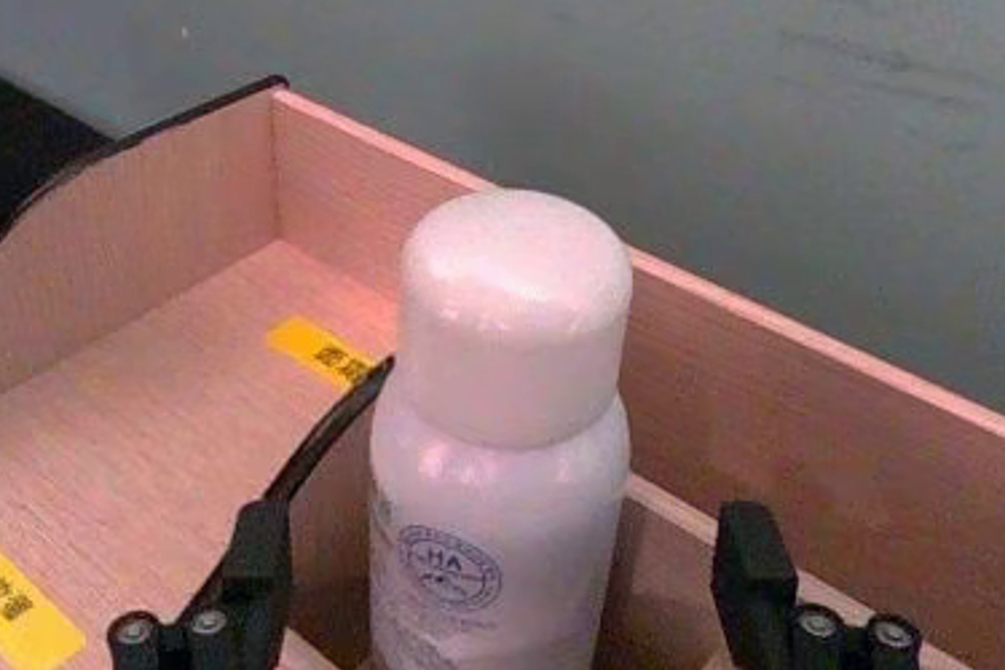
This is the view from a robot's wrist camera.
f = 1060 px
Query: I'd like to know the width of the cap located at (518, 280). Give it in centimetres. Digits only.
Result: 3.3
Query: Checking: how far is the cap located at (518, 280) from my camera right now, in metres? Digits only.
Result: 0.150
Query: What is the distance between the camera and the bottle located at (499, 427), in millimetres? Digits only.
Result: 157
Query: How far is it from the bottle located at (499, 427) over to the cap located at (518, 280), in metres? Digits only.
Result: 0.023
